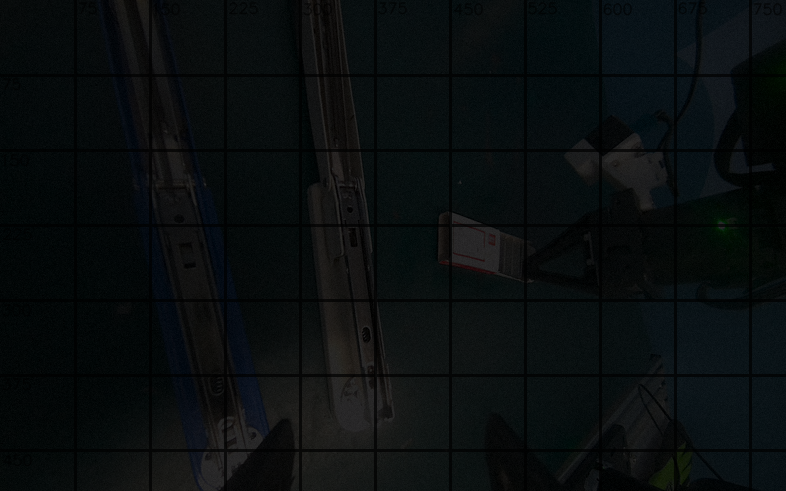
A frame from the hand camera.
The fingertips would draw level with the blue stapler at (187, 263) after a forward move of 4.9 cm.
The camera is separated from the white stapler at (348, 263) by 16.2 cm.
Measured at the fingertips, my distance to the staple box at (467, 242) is 17.7 cm.
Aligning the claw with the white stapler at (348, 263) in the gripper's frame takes 2.1 cm to the left and 1.9 cm up.
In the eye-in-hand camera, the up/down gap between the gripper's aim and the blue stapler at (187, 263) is 3.7 cm up.
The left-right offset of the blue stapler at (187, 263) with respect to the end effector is 8.6 cm to the left.
